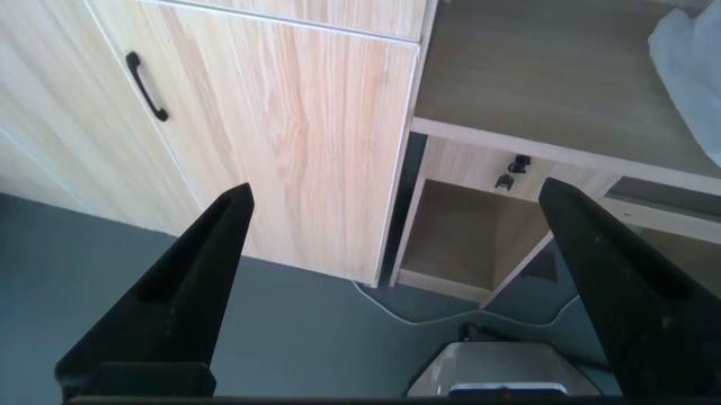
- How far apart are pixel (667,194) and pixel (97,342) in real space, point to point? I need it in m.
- approximately 0.738 meters
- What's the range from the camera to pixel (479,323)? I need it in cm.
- approximately 108.8 centimeters
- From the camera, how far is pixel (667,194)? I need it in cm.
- approximately 57.3 centimeters
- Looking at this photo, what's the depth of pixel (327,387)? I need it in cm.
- approximately 100.4 centimeters
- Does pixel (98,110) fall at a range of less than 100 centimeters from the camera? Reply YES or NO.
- YES
